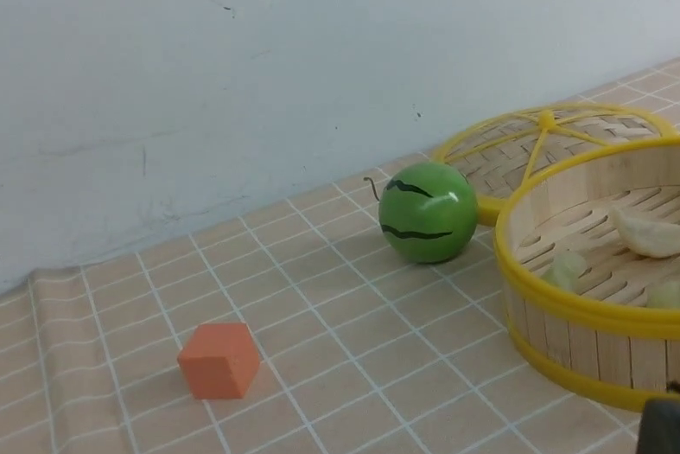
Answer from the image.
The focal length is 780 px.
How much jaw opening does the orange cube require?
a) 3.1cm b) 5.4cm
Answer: b) 5.4cm
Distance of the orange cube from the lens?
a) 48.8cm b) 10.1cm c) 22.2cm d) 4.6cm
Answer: a) 48.8cm
